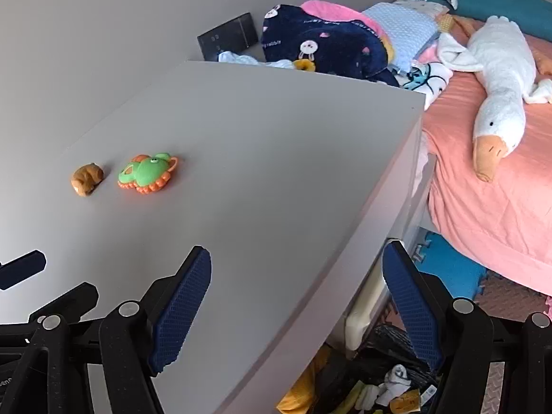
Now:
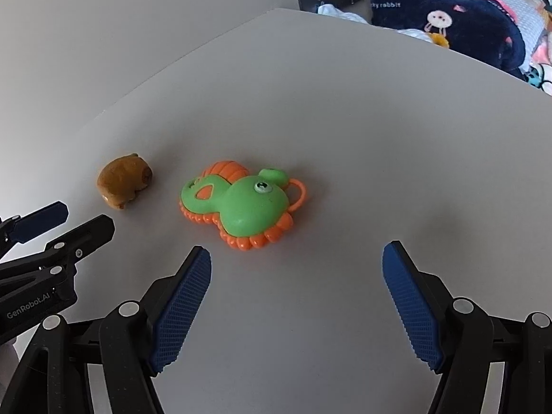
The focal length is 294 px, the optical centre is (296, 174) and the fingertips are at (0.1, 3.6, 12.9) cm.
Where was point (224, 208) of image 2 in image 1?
[137, 175]
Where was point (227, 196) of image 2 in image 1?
[138, 169]
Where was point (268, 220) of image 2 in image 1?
[157, 175]
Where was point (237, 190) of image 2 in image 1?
[143, 164]
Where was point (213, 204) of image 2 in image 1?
[133, 175]
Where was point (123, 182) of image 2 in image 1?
[87, 178]
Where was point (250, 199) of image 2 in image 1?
[149, 166]
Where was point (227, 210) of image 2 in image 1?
[139, 176]
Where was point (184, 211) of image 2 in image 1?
[119, 184]
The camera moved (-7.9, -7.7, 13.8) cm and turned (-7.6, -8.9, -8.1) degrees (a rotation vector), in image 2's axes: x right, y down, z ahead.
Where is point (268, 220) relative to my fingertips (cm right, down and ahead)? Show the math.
In image 1: (157, 175)
Lens distortion: large, but it has little effect on this depth
Corrected for the turn = (157, 175) rotated by (7.6, 8.9, 8.1) degrees = (212, 121)
Shift in y = 121 − 220 = -99 px
Pixels from centre = 121 − 174 = -53 px
Depth = (focal length × move down − pixels from centre × move ahead) ÷ shift = (294 × (-7.7) − (-53) × 13.8) ÷ (-99) = (-2263.8 − (-731.4)) ÷ (-99) = -1532.4 ÷ (-99) = 15.5 cm
Right of the camera = (x − centre x) × depth ÷ focal length = (268 − 296) × 15.5 ÷ 294 = -1.5 cm
Down from the camera = (y − centre y) × depth ÷ focal length = (220 − 174) × 15.5 ÷ 294 = 2.4 cm
From the fingertips = (right, down, depth) − fingertips = (-1.5, 2.4, 15.5) − (0.1, 3.6, 12.9) = (-1.6, -1.2, 2.6) cm
Between the fingers? no
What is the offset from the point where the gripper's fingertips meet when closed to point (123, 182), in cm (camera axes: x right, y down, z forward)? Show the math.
In image 1: (87, 178)
Lens distortion: too large to triangulate
Depth by eye ≈ 18.9 cm
Right of the camera ≈ -12.8 cm
Down from the camera ≈ 0.6 cm
From the fingertips = (right, down, depth) − fingertips = (-12.8, 0.6, 18.9) − (0.1, 3.6, 12.9) = (-12.9, -3.0, 6.0) cm
Between the fingers? no
